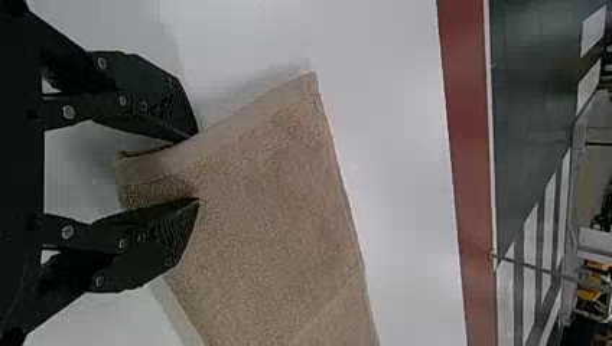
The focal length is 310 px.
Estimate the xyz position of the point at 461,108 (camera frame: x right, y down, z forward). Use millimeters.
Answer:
(1177, -478, 2362)

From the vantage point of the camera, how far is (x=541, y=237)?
4550 mm

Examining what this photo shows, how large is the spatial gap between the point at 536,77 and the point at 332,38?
13.847 feet

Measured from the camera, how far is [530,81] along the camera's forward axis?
3367mm

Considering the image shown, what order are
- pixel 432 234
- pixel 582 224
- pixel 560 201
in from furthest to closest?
1. pixel 582 224
2. pixel 560 201
3. pixel 432 234

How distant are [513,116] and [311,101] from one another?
357.6 centimetres

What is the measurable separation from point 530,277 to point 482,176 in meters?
2.649

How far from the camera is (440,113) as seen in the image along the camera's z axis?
16.80 inches

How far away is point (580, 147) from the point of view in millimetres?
5289

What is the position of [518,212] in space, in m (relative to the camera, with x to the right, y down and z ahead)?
(2.529, 0.488, 3.685)

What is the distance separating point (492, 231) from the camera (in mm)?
3160

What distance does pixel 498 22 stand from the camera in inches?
103.18

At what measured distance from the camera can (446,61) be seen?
2.132 m

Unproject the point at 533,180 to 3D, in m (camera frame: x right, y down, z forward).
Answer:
(2.875, 0.117, 3.920)

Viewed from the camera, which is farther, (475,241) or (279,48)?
(475,241)

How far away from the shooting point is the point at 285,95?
0.255m

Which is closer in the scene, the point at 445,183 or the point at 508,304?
the point at 445,183

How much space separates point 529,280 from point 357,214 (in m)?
5.279

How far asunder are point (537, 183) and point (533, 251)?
1001 mm

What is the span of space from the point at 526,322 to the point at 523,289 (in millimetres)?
764

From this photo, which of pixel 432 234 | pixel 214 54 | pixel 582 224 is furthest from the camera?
pixel 582 224

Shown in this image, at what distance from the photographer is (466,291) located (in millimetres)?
2921
